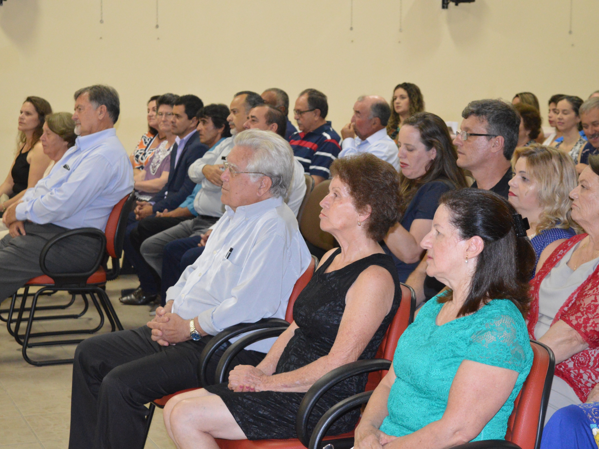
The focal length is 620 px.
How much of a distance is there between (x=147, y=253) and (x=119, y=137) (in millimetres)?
3143

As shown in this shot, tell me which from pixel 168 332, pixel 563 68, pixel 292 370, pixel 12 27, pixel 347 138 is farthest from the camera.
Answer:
pixel 563 68

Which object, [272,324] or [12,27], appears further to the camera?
[12,27]

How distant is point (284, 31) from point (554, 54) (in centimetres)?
354

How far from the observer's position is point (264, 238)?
236cm

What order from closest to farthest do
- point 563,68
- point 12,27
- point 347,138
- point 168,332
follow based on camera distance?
point 168,332, point 347,138, point 12,27, point 563,68

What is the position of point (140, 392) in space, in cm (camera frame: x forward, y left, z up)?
(214, 55, -58)

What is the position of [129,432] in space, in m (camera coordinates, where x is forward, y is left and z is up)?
(2.15, 0.59, -0.72)

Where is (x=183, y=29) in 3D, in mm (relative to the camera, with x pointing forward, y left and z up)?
(7112, 1329, 2245)

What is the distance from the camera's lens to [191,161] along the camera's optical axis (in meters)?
4.91

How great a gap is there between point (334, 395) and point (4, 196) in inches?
168

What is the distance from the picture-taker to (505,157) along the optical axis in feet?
9.62

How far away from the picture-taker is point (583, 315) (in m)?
1.92

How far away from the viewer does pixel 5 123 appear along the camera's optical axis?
268 inches

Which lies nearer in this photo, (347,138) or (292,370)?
(292,370)

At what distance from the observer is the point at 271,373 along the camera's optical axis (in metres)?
2.12

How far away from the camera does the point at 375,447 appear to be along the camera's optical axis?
152cm

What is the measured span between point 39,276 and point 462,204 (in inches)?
113

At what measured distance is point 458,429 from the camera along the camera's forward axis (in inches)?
53.6

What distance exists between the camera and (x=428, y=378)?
1.46 meters

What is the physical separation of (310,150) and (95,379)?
291cm

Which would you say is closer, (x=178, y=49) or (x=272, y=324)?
(x=272, y=324)

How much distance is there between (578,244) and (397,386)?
1.02 metres
